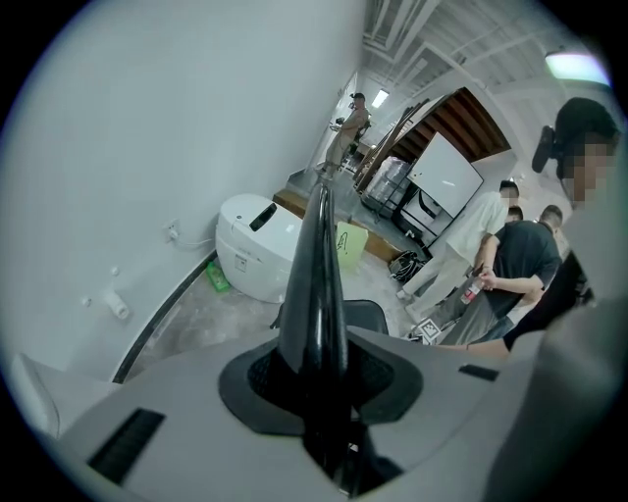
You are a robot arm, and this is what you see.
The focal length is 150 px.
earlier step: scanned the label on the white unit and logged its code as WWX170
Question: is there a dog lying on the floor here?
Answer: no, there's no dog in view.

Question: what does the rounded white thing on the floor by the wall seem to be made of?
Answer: glossy white plastic

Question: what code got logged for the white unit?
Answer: it was WWX170

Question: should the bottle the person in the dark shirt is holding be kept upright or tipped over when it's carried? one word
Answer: upright

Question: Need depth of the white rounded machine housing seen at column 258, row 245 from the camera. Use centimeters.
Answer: 58.9 centimetres

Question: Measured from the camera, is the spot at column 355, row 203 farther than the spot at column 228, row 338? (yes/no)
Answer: Yes

